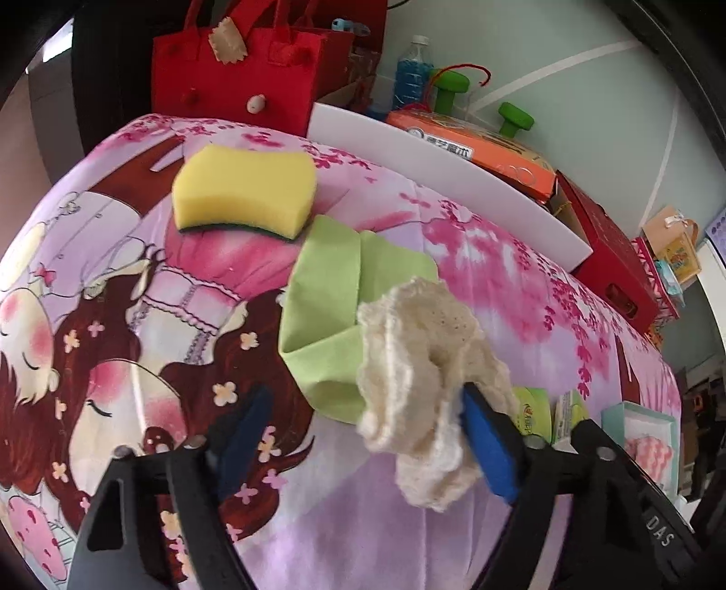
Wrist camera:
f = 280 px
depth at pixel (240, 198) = 148 mm
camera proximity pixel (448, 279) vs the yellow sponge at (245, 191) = The yellow sponge at (245, 191)
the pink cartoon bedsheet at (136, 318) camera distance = 120 mm
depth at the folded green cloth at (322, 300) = 158 mm
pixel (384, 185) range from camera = 243 mm
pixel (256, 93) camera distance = 245 mm
